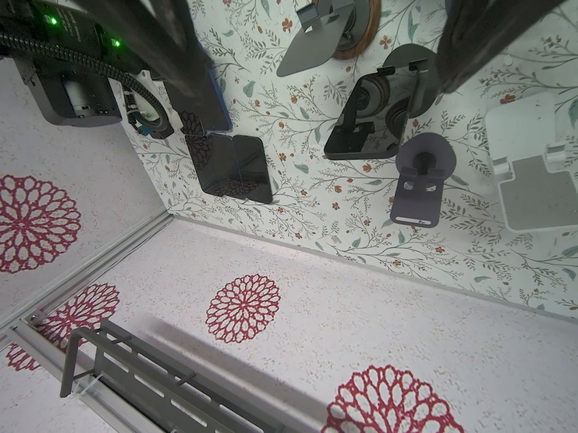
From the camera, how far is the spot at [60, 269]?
That's 26.7 inches.
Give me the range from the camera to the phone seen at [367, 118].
9.1 inches or so.
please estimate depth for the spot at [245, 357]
About 18.9 inches from the camera.
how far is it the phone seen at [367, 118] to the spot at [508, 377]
The distance is about 17.8 inches.
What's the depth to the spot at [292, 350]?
I'd estimate 18.4 inches.
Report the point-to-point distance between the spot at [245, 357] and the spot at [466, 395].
About 15.0 inches apart.
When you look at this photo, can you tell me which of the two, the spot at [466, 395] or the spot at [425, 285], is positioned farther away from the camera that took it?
My answer is the spot at [425, 285].
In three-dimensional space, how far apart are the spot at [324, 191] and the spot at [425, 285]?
I'd say 11.7 inches.
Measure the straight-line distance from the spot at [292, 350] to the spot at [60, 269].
~24.9 inches
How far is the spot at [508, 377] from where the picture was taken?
Estimated at 13.9 inches.
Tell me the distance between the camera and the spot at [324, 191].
The spot at [324, 191] sits about 18.5 inches away.
